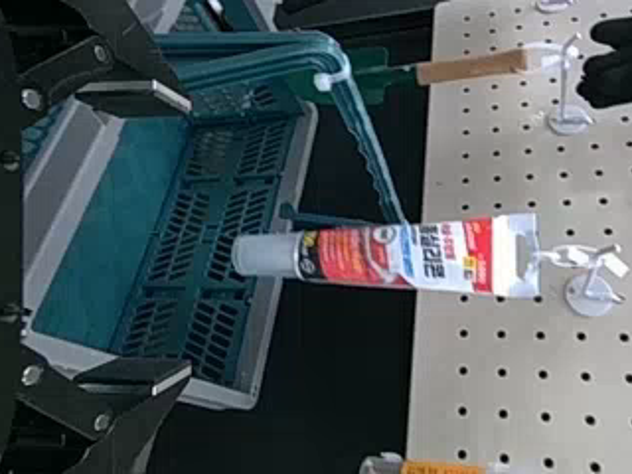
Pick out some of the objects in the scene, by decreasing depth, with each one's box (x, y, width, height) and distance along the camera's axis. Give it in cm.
- white pegboard hook: [547, 34, 47, 102], 41.0 cm
- wooden handled green tool: [288, 47, 239, 58], 37.3 cm
- white pegboard hook: [565, 245, 63, 73], 32.9 cm
- red and white tube: [231, 213, 310, 85], 26.7 cm
- white rounded object: [314, 73, 18, 20], 21.0 cm

